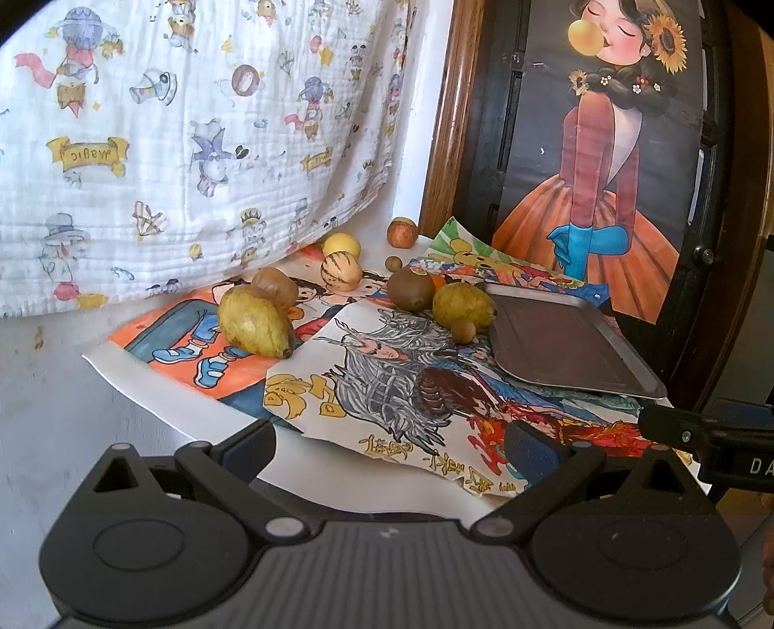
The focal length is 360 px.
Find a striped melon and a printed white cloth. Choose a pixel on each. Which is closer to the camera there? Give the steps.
Striped melon: pixel (342, 274), depth ≈ 43.3 cm
Printed white cloth: pixel (178, 145), depth ≈ 23.4 cm
Comparison: 23.4 < 43.3
Closer to the camera: printed white cloth
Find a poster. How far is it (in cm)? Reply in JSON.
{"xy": [600, 177], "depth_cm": 82.3}
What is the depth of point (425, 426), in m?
0.22
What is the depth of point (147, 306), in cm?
28.5
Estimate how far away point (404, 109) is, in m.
0.71
